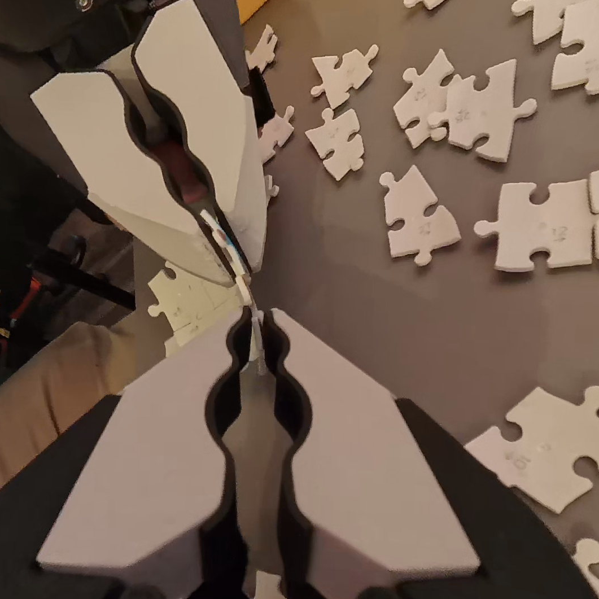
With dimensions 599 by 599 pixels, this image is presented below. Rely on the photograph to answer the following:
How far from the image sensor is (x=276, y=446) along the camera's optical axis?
179 millimetres

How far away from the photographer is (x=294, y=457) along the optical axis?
0.257 ft

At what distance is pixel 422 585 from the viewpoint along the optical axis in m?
0.059

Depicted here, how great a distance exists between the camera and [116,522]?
6.3cm

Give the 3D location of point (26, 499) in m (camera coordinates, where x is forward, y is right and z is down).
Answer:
(0.065, -0.044, 0.032)

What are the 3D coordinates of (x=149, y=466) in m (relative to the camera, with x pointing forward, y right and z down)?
(0.073, -0.026, 0.029)

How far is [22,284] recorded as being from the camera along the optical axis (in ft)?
4.739

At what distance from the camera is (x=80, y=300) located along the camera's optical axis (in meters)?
1.802

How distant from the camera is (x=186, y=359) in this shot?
0.103 meters

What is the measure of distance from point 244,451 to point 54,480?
125 mm

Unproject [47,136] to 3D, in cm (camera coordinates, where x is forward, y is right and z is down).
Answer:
(15.4, -8.6, -5.4)

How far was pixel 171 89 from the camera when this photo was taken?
0.158 meters

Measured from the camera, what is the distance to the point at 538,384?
0.136m
